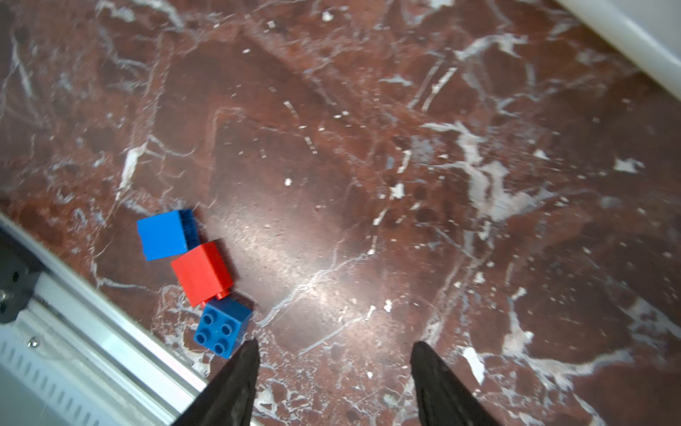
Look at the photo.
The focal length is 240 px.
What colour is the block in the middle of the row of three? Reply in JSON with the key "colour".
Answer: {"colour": "red"}
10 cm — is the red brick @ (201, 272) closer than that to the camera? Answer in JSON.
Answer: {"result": false}
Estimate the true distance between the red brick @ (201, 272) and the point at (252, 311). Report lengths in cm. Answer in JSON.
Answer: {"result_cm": 5.0}
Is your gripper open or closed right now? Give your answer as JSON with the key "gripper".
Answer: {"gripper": "open"}
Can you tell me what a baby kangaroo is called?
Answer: A joey
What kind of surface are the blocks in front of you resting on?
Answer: A brown marble-patterned surface
